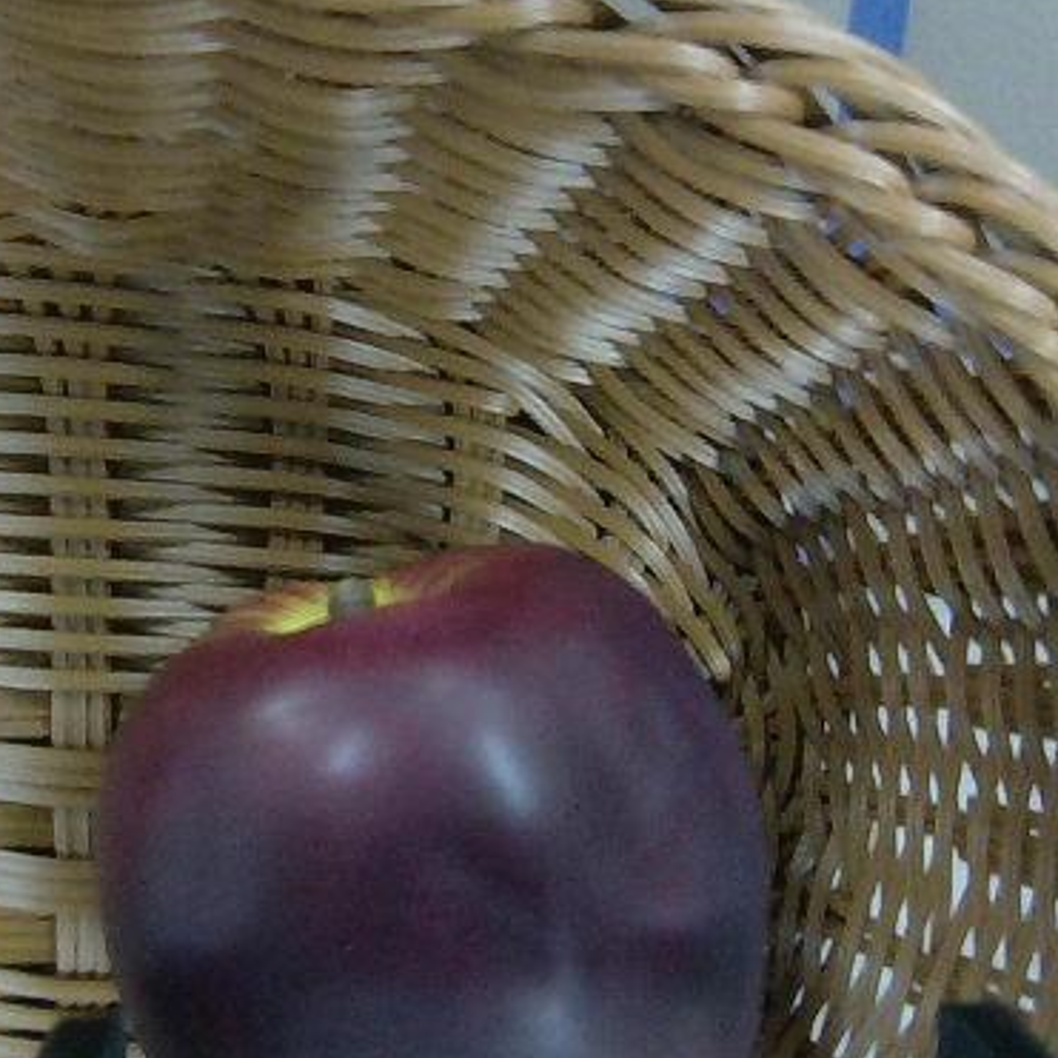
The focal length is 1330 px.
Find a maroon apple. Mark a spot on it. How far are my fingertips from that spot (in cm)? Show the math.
Where the fingertips would meet: pixel (522, 1039), depth ≈ 16.0 cm
Maroon apple: pixel (434, 845), depth ≈ 15.0 cm
Ahead = object depth − fingertip depth = 15.0 − 16.0 = -1.0 cm
Right of the fingertips ≈ -1.1 cm
Down from the fingertips ≈ -2.6 cm
Total distance = √(ahead² + right² + down²) = √((-1.0)² + (-1.1)² + (-2.6)²) = 3.0 cm
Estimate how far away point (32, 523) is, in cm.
19.5
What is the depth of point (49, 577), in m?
0.198
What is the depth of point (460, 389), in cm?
20.7
